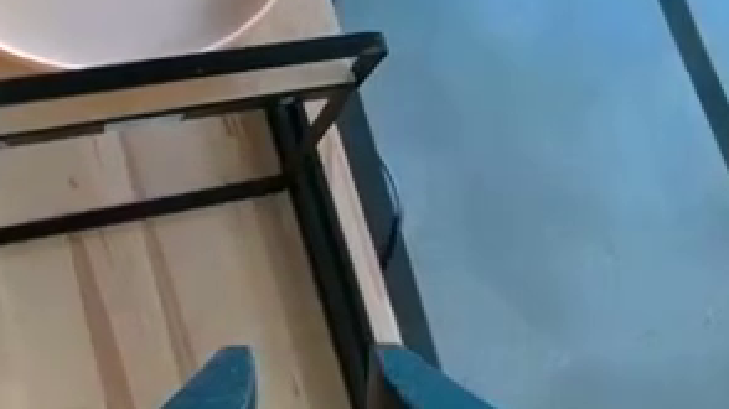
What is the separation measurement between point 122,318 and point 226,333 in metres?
0.06

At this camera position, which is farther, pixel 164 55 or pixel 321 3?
pixel 321 3

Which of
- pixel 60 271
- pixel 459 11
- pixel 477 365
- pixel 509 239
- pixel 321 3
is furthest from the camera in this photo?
pixel 459 11

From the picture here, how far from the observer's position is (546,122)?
166.9 centimetres

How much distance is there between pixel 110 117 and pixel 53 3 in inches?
2.43

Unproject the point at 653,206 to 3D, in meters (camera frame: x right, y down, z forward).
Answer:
(0.559, 0.007, 1.695)

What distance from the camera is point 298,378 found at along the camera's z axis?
0.48 meters

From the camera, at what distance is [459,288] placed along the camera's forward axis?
4.876 ft

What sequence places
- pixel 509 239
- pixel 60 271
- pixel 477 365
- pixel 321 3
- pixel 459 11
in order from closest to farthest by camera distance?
pixel 321 3 < pixel 60 271 < pixel 477 365 < pixel 509 239 < pixel 459 11

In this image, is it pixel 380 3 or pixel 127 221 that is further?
pixel 380 3

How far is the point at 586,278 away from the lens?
5.204ft

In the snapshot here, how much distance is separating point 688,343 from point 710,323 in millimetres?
70

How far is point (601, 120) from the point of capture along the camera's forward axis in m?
1.72

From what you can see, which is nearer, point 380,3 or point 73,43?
point 73,43

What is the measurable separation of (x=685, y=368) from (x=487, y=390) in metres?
0.41

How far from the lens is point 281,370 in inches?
18.72

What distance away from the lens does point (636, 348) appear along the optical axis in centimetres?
157.5

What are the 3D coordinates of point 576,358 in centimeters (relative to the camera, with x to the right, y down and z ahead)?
(37.6, 28.1, 152.5)

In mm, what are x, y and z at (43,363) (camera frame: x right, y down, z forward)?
(-179, 88, 425)

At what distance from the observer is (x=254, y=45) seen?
36.9cm

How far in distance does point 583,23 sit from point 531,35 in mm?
133

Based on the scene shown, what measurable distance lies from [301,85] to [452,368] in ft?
3.73

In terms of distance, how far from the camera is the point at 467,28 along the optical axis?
65.96 inches
